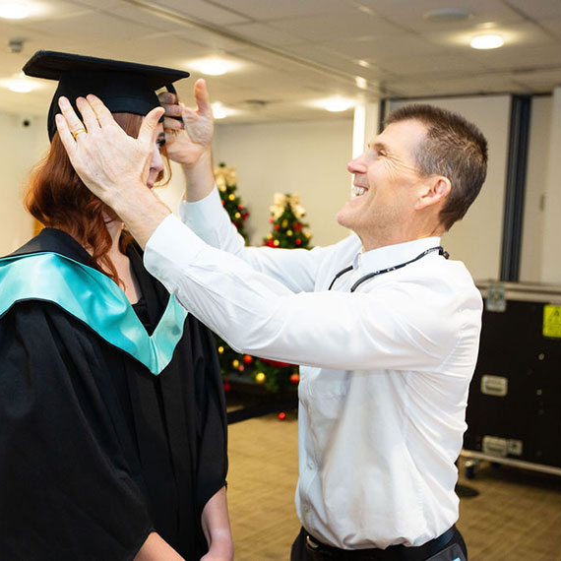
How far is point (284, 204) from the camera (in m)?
7.73
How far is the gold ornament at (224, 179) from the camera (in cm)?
823.4
